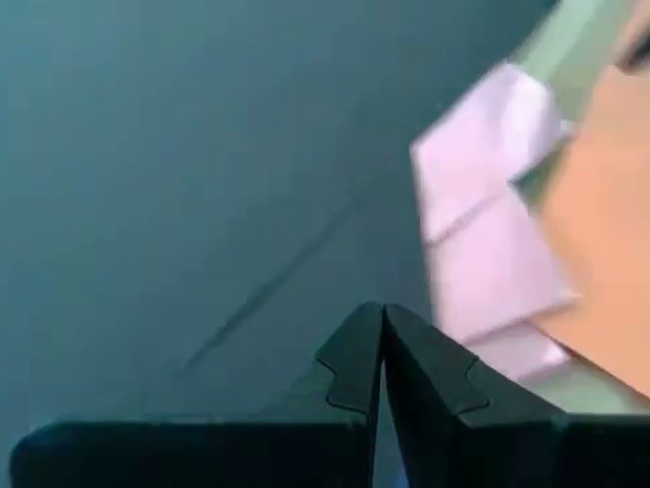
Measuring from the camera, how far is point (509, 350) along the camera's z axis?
0.139m

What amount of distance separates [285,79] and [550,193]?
10.7 cm

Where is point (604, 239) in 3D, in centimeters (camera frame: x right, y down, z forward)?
(10.3, -0.2, 15.8)

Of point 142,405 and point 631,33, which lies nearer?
point 142,405

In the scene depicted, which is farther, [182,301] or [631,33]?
[631,33]

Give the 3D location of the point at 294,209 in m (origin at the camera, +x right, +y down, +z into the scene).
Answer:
(-0.010, -0.011, 0.147)

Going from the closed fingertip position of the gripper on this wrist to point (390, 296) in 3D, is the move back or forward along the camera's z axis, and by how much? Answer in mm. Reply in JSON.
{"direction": "forward", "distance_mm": 34}

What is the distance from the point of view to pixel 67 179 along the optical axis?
140 mm

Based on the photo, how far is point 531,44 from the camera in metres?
0.188

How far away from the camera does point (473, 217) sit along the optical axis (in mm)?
155

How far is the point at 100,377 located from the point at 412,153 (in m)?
0.124

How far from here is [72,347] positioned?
0.407 feet

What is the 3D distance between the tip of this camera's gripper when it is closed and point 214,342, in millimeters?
51

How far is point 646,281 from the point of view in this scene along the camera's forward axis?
0.154m

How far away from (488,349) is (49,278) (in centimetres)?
13.5

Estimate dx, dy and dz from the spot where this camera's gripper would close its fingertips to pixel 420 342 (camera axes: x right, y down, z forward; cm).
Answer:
(0.5, -0.2, -2.8)

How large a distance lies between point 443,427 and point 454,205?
10.6 centimetres

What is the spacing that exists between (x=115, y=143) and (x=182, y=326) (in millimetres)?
65

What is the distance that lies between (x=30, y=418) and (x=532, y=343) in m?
0.149

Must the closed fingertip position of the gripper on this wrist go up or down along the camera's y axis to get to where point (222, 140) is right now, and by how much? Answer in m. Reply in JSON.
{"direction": "up", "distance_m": 0.055}

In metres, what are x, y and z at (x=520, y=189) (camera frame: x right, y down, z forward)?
(0.073, -0.020, 0.160)

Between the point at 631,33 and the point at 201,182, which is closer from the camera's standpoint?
the point at 201,182

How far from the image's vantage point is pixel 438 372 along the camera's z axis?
2.70 inches

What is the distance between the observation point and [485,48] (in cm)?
18.3

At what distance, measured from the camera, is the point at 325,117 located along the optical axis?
15.9 cm
